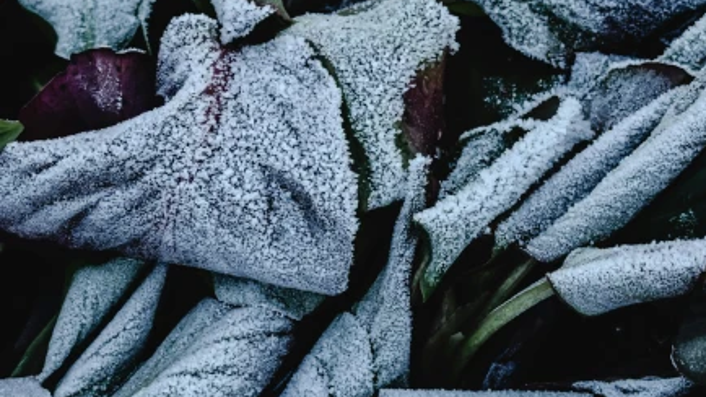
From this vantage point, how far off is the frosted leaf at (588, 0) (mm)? about 510 mm
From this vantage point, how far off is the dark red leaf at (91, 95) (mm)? about 491 mm
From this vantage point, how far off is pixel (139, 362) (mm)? about 492 mm
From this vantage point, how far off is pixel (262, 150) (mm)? about 476 mm
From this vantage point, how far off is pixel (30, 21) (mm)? about 537 mm
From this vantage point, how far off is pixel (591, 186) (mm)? about 485 mm
